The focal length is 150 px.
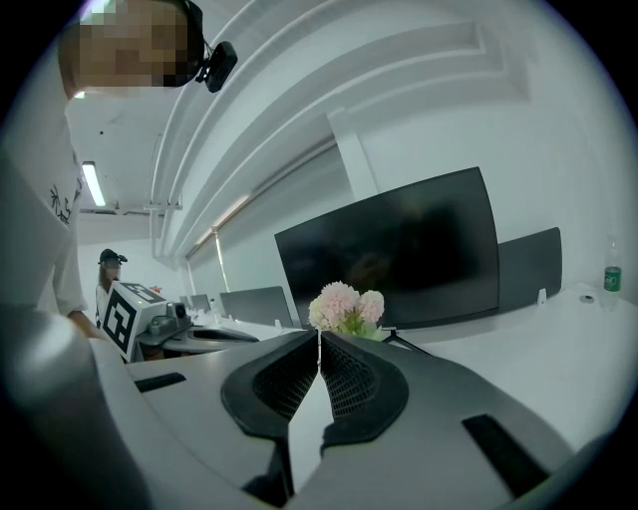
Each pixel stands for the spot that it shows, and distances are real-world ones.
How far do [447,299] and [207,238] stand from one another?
2.363 m

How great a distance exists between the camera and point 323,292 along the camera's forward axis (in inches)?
9.69

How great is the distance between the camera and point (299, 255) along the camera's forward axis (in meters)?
0.466

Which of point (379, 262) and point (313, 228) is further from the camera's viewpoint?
point (313, 228)

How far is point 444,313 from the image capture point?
0.300 metres

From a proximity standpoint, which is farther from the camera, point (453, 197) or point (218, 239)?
point (218, 239)

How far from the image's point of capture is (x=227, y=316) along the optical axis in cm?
110.6

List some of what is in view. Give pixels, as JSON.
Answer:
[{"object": "small green-labelled bottle", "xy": [610, 279]}]

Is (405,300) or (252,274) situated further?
(252,274)

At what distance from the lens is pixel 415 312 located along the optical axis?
335 mm

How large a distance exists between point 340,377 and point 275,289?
73.4 cm

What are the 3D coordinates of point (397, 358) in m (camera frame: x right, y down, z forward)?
(0.040, 0.054, 0.064)

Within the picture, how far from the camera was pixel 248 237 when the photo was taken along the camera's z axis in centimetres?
125.5

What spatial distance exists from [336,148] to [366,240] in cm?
71.8

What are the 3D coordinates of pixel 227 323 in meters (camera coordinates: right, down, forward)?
(-0.728, 0.542, 1.027)

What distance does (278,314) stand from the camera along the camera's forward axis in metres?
0.776

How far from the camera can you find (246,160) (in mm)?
892

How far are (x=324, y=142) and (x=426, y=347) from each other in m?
1.084
